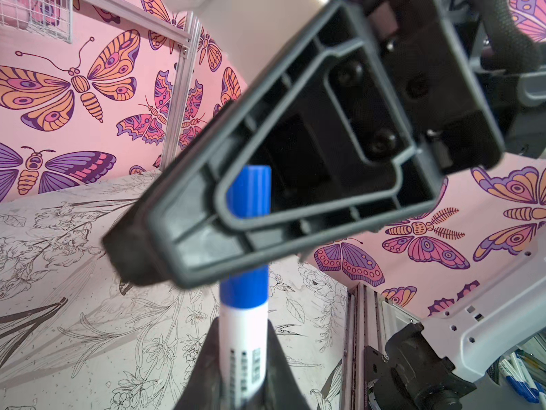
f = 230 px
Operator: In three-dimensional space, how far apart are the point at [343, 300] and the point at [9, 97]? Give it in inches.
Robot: 31.8 in.
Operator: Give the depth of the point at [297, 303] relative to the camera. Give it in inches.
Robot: 20.8 in.
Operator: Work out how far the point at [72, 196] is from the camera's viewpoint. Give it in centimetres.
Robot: 48.9 cm.
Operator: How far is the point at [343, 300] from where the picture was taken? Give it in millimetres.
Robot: 608 mm.
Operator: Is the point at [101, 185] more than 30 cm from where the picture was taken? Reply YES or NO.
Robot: YES.
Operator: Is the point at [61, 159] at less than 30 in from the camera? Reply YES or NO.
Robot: YES.
